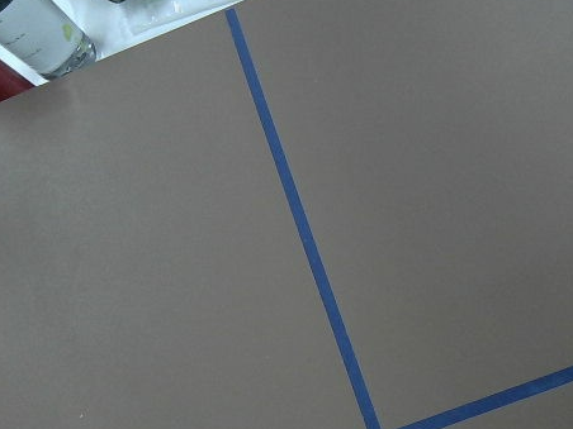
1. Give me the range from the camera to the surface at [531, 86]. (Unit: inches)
Approximately 18.4 in.
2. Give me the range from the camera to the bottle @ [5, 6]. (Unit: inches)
Approximately 22.7 in.
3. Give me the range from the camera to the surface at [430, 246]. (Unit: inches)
Approximately 17.7 in.
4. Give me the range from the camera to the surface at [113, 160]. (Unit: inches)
Approximately 21.0 in.
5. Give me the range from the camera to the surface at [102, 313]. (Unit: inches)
Approximately 19.6 in.
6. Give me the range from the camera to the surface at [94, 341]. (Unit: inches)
Approximately 19.4 in.
